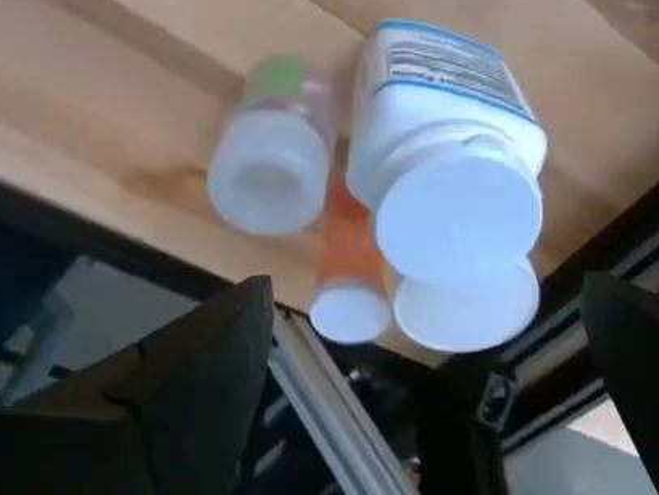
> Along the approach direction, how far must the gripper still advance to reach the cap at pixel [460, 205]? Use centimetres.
2.1
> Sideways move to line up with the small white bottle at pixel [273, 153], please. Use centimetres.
left 4.2
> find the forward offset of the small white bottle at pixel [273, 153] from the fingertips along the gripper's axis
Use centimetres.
4.7
